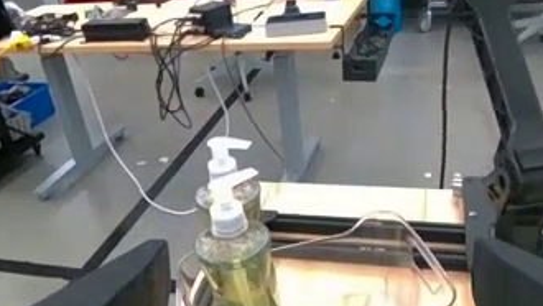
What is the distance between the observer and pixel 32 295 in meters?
2.00

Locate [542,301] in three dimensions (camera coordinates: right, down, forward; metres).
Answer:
(0.042, 0.023, 0.082)

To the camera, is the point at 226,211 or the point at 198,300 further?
the point at 198,300

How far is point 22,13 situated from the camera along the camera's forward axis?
251.8 centimetres

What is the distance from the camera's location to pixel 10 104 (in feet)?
10.29

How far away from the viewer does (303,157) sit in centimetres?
251.6

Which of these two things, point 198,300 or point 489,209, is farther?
point 489,209

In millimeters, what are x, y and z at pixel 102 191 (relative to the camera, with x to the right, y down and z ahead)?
(-840, 195, 2658)

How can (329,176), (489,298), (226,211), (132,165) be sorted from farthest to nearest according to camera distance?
(132,165)
(329,176)
(226,211)
(489,298)

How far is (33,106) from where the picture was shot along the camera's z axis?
3.31 metres

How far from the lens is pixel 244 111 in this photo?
10.683ft

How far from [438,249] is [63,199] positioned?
2306mm

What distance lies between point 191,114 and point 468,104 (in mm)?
1641

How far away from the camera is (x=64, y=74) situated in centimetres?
265.2

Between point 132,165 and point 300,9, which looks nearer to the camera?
point 300,9

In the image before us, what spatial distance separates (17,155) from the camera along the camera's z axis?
9.744ft

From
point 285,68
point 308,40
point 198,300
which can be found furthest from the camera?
point 285,68

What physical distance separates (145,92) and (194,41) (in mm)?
1898

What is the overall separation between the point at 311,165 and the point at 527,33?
2072mm

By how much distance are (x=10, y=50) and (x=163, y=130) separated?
43.85 inches

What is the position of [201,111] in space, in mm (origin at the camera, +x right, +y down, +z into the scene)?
(-438, -259, 3368)

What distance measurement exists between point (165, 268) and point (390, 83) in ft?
11.18

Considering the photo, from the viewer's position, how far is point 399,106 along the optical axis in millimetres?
3084
